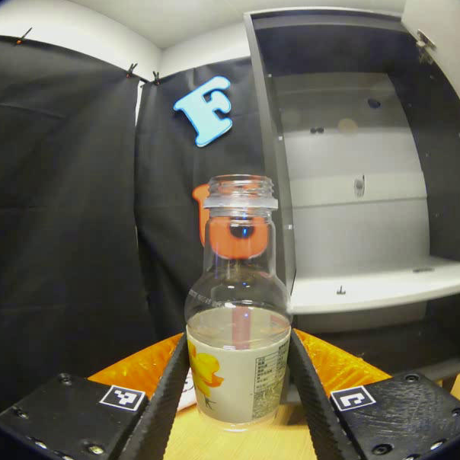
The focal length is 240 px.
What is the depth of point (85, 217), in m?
0.661
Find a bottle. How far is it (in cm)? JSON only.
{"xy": [236, 306], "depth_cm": 10.5}
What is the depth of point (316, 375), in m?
0.085
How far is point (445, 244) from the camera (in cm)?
38.2
